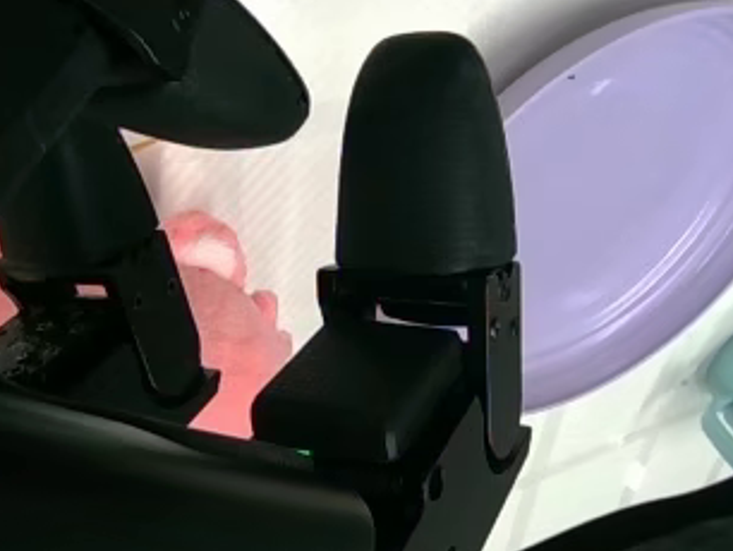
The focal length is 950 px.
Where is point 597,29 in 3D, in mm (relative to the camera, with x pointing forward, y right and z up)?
(303, 75, 79)

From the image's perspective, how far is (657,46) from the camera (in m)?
0.326

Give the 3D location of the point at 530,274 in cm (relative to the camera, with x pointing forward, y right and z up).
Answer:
(39.5, 6.9, 0.0)

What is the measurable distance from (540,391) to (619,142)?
0.390 ft

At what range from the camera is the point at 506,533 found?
56.3cm

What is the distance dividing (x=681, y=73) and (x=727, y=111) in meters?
0.040

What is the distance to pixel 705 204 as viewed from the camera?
0.409 m

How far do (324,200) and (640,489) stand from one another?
15.37 inches

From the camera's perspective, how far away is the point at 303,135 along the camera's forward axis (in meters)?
0.303

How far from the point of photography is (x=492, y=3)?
0.994 feet

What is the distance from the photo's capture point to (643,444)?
576 mm

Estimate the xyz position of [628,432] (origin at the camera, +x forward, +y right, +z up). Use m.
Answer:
(0.551, 0.155, -0.093)

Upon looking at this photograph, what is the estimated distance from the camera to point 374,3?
28.3 centimetres

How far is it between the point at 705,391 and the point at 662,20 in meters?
0.327

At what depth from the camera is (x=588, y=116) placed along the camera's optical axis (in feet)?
1.141

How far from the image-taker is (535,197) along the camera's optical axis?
365 millimetres
